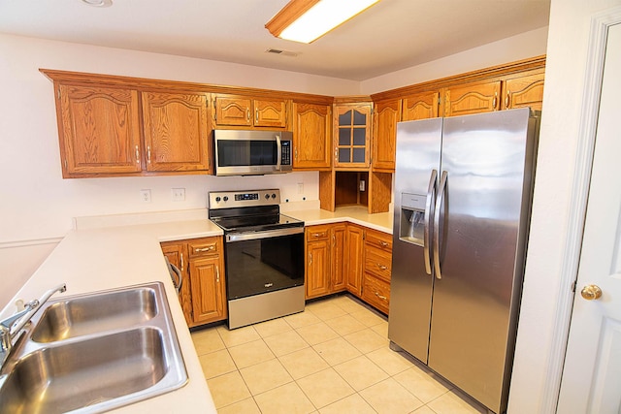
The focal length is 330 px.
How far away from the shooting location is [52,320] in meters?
1.36

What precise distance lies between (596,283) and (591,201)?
37 cm

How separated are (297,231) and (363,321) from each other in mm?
1027

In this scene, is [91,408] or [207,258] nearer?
[91,408]

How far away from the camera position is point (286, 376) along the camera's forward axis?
231 centimetres

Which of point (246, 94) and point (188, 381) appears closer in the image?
point (188, 381)

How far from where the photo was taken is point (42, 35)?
95.7 inches

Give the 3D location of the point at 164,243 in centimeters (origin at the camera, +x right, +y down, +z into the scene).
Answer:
(-112, 28, 257)

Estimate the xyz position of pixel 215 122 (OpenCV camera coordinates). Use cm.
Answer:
(-83, -74, 291)

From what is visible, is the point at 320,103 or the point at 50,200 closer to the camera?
the point at 50,200

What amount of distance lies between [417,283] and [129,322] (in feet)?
5.71

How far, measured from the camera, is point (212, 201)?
3180 mm

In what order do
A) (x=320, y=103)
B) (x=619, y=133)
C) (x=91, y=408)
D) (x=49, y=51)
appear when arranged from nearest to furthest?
(x=91, y=408)
(x=619, y=133)
(x=49, y=51)
(x=320, y=103)

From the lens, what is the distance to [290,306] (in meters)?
3.15

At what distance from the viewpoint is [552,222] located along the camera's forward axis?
5.27ft

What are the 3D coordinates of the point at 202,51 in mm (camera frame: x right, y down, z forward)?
(-928, -1332, 2861)

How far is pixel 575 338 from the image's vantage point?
5.16ft

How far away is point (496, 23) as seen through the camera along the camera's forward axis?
2.29 meters

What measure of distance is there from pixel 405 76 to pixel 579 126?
2.18 m

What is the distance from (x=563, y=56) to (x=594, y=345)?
1324 millimetres

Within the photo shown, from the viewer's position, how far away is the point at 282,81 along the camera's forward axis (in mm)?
3488

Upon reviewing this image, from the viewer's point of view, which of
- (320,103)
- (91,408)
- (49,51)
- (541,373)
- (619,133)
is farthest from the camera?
(320,103)

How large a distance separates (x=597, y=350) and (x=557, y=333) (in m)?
0.15
